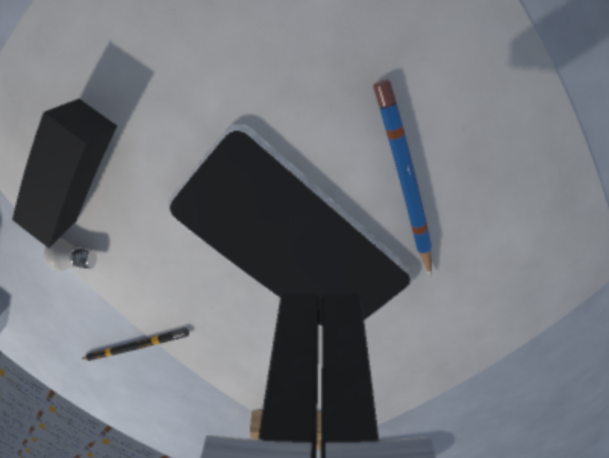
Is the bulb at pixel (68, 257) at less than 20 in from the camera? Return a boolean.
Answer:
True
Are the camera and the pencil at pixel (405, 169) separated by more than 3.5 in? Return a boolean.
Answer:
True
Say the depth of the spot at (255, 103). No need to be exact.
Answer:
8 in
Which has more distance from the camera: the phone at pixel (282, 225) or the spot at (168, 62)?
Answer:
The phone at pixel (282, 225)
